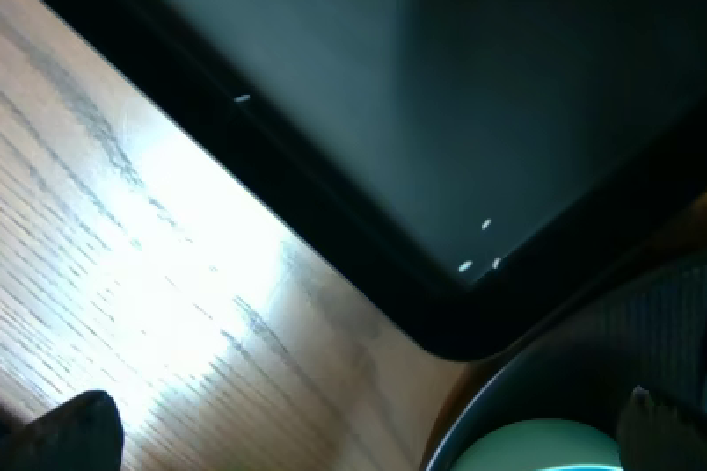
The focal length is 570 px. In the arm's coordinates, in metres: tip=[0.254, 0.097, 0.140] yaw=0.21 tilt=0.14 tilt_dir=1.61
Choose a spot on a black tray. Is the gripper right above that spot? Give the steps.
Black tray: pixel (447, 65)
Going straight down, the gripper lands at: (361, 183)
Gap right in the picture: about 0.034 m
Gap up in the picture: about 0.049 m
Picture right, in the arm's axes = (cos(yaw), sin(yaw)) = (cos(0.21), sin(0.21)) = (0.978, 0.208)
Picture up, in the arm's axes = (-sin(yaw), cos(yaw)) = (-0.208, 0.978)
Move = gap right * picture right + gap up * picture up = 0.034 * (0.978, 0.208) + 0.049 * (-0.208, 0.978) = (0.023, 0.055) m
Target = tip + move = (0.254, 0.097) + (0.023, 0.055) = (0.277, 0.152) m
Length of the move = sqrt(0.023^2 + 0.055^2) = 0.060 m
Lined up (within 0.02 m)? 0.060 >= 0.02, so no
